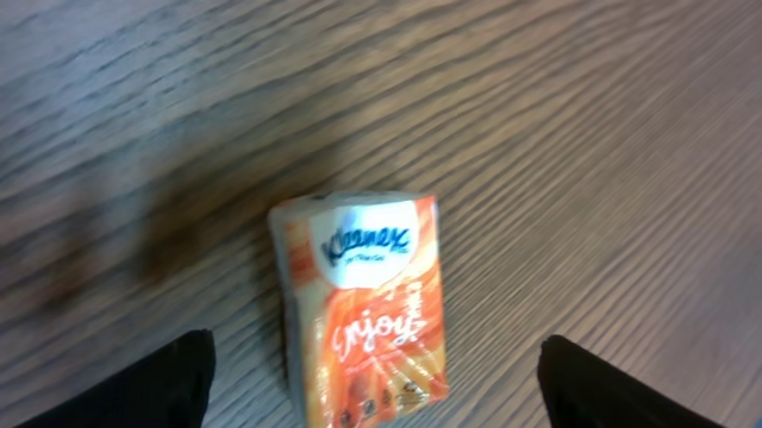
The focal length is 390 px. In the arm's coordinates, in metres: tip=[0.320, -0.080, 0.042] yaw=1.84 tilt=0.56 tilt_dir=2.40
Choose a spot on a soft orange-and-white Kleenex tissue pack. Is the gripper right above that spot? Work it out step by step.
Soft orange-and-white Kleenex tissue pack: at (355, 237)
Where the gripper would land: (345, 323)
Error right in the picture ≈ 0.003 m
Error up in the picture ≈ 0.025 m
Picture right, in the arm's axes = (cos(yaw), sin(yaw)) = (cos(1.84), sin(1.84)) = (-0.266, 0.964)
Picture up, in the arm's axes = (-sin(yaw), cos(yaw)) = (-0.964, -0.266)
Move = error right · picture right + error up · picture up = 0.003 · (-0.266, 0.964) + 0.025 · (-0.964, -0.266) = (-0.025, -0.004) m
Target = tip + move = (0.320, -0.080) + (-0.025, -0.004) = (0.295, -0.084) m
Length of the move = √((-0.025)² + (-0.004)²) = 0.025 m
Lined up (within 0.02 m)? 0.025 ≥ 0.02, so no
